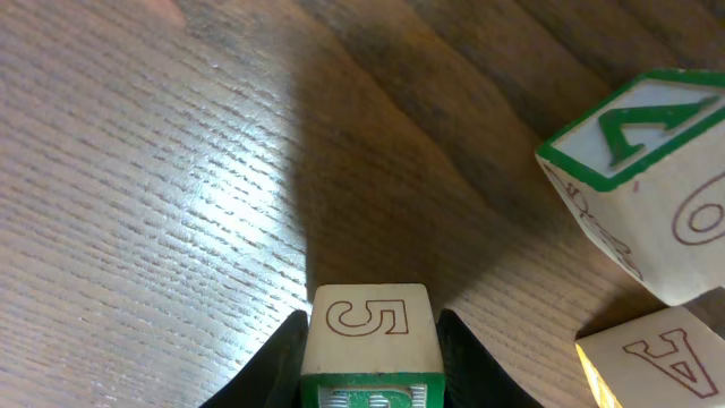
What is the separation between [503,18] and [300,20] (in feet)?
0.137

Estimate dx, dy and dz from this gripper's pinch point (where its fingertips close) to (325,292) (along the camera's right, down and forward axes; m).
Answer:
(-0.009, -0.011, 0.001)

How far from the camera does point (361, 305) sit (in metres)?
0.090

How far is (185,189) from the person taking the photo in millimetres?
90

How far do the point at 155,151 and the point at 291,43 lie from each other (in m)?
0.041

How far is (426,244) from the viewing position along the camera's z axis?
96mm

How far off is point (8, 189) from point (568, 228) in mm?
141

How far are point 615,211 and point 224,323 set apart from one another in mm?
100

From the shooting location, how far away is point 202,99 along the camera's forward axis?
82 mm

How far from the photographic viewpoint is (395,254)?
0.097 m

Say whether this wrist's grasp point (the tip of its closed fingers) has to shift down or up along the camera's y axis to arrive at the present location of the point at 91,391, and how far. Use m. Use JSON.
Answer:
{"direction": "down", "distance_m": 0.026}

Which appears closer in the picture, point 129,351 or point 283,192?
point 283,192

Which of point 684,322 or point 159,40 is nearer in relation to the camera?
point 159,40

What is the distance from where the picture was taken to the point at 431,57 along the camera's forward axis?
0.078 meters

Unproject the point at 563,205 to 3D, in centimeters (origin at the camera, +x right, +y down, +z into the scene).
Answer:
(5.0, 0.0, 9.2)

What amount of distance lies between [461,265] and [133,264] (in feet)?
0.291

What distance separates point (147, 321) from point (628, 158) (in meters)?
0.124

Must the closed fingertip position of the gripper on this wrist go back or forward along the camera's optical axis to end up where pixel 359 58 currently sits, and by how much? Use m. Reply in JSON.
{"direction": "back", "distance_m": 0.017}

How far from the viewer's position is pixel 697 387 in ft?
0.276

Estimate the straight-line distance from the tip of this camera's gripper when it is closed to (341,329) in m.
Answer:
0.014

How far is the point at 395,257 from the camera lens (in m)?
0.098

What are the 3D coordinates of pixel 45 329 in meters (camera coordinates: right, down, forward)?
(-0.094, 0.037, 0.107)

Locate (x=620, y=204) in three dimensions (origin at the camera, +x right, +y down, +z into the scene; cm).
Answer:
(4.2, 0.0, 6.0)

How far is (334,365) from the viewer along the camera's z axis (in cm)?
7.4
